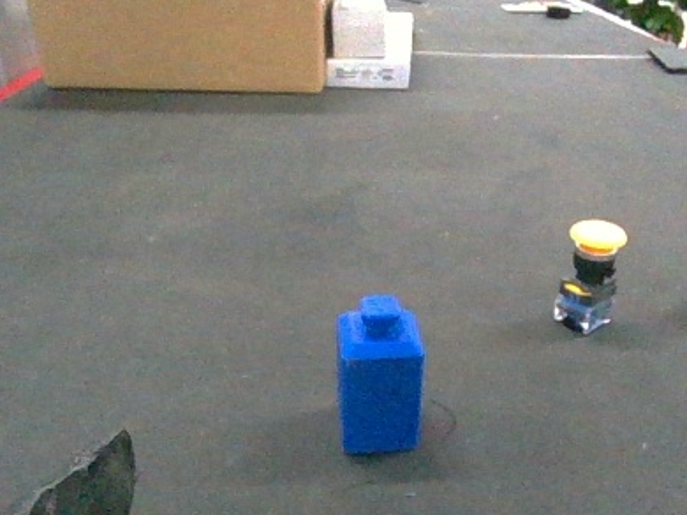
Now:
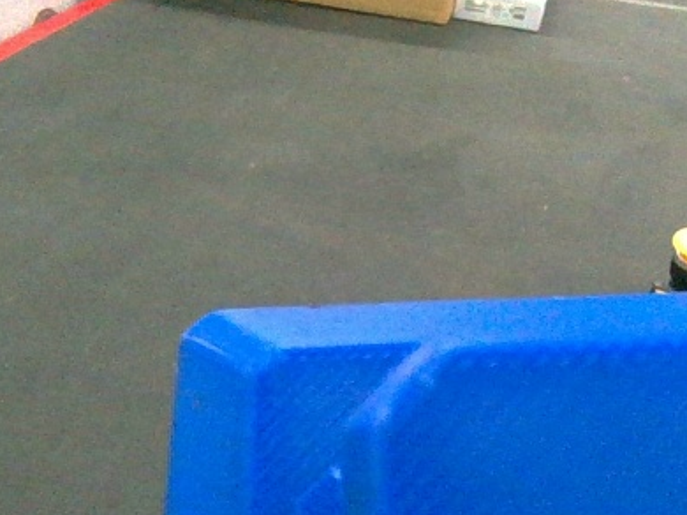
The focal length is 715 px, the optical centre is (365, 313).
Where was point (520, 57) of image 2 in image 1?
[395, 112]
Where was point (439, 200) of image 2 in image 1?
[343, 243]
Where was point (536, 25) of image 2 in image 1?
[405, 83]
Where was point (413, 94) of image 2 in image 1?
[300, 155]
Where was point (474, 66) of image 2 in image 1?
[354, 124]
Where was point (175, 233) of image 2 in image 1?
[79, 311]
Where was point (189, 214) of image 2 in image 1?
[92, 291]
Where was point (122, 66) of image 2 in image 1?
[0, 167]
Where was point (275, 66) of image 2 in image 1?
[159, 148]
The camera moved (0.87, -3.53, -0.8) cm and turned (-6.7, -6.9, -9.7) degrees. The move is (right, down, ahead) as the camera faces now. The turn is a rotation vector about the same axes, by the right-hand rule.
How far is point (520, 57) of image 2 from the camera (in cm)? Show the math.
Match in image 1: (395, 112)
Lens distortion: small
Without the rotation = (395, 112) rotated by (6.7, 6.9, 9.7) degrees = (528, 31)
Shift in y = 31 - 57 = -26 px
Pixels from centre = 31 - 313 = -282 px
Depth = (focal length · move down - pixels from centre · move ahead) / shift = (715 · (-3.53) - (-282) · (-0.8)) / (-26) = (-2523.95 - 225.6) / (-26) = -2749.55 / (-26) = 105.8 cm
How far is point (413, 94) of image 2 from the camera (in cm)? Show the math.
Match in image 1: (300, 155)
Lens distortion: small
Without the rotation = (300, 155) rotated by (6.7, 6.9, 9.7) degrees = (421, 63)
Shift in y = 63 - 94 = -31 px
Pixels from centre = 63 - 313 = -250 px
Depth = (focal length · move down - pixels from centre · move ahead) / shift = (715 · (-3.53) - (-250) · (-0.8)) / (-31) = (-2523.95 - 200) / (-31) = -2723.95 / (-31) = 87.9 cm
